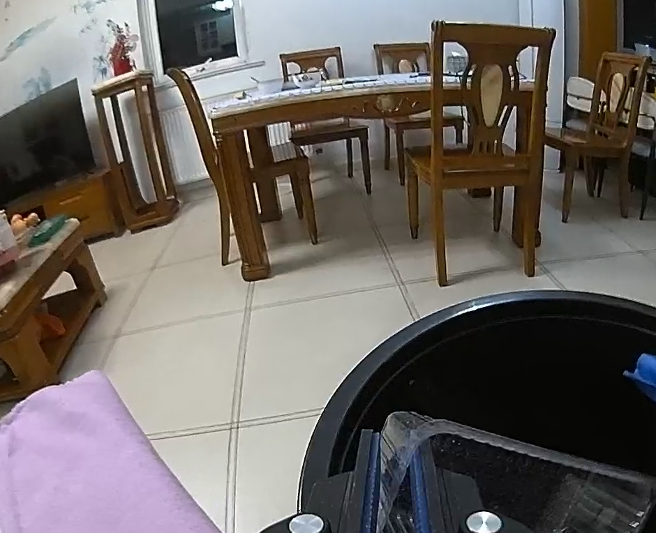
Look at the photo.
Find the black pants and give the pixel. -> no black pants in this image
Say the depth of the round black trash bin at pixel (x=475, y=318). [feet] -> 0.8
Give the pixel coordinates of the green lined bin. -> no green lined bin in view
